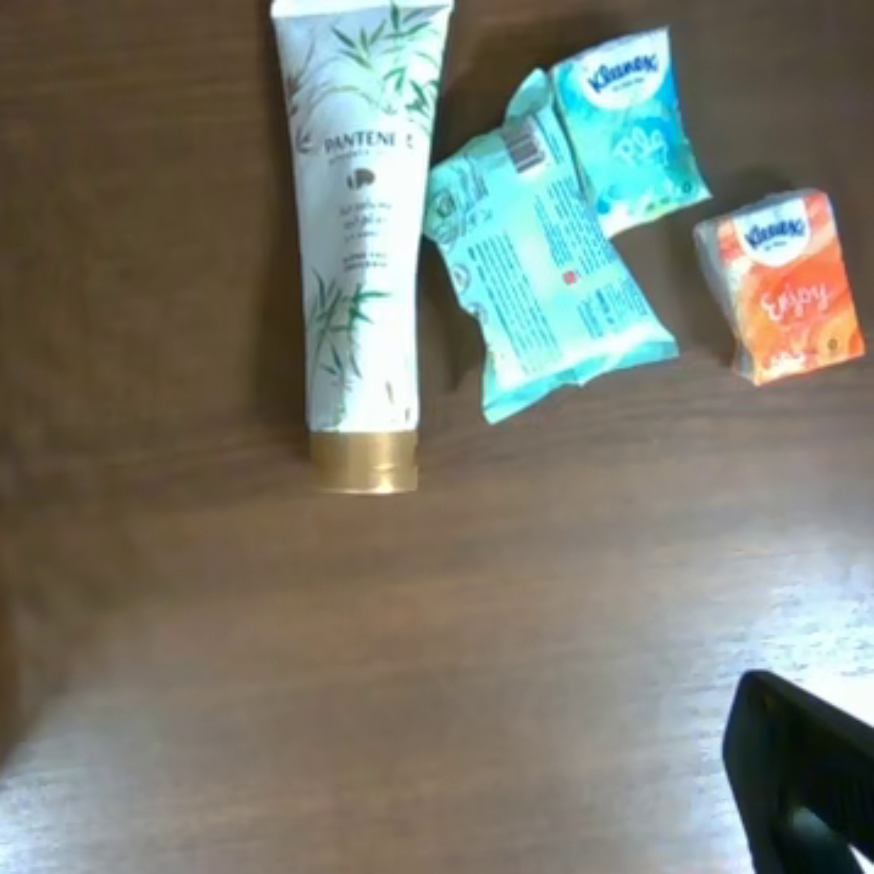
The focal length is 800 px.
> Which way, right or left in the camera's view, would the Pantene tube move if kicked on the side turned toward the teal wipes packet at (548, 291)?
left
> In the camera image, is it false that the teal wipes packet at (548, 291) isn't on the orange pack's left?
yes
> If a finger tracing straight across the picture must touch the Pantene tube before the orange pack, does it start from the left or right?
left
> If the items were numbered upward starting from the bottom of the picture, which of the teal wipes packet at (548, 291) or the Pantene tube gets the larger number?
the Pantene tube
